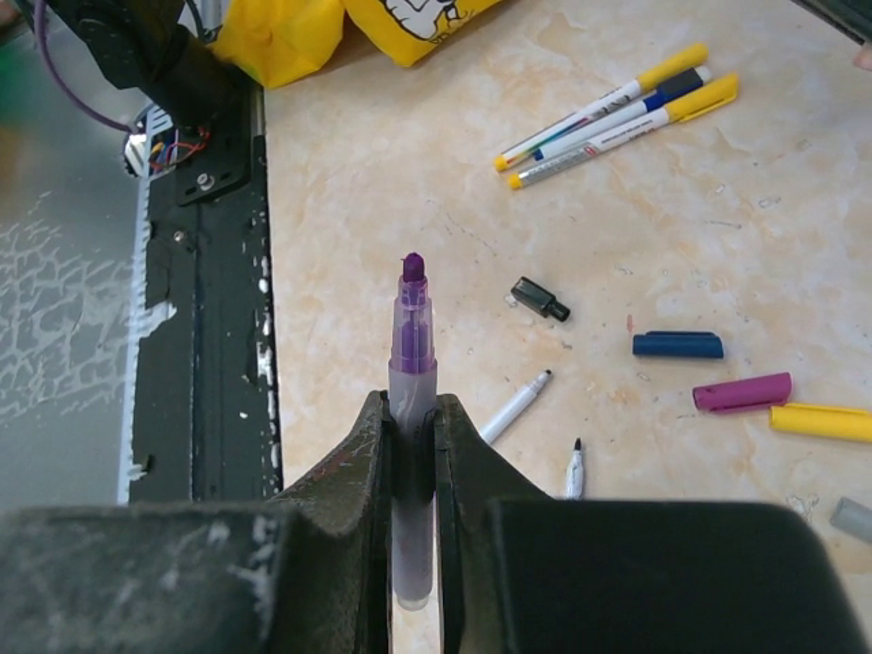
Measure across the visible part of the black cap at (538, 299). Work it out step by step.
Physical size: about 3.5 cm
Edges: (515, 285), (567, 318)
Apparent size = sqrt((567 - 515)^2 + (318 - 285)^2) = 62 px
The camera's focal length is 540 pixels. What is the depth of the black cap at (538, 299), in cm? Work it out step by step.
Distance = focal length * physical size / apparent size = 540 * 3.5 / 62 = 30.5 cm
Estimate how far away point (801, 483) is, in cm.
23.6
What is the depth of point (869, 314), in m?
0.249
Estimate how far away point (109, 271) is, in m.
0.448
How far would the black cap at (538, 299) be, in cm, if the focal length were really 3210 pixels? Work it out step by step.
Distance = focal length * physical size / apparent size = 3210 * 3.5 / 62 = 181.2 cm
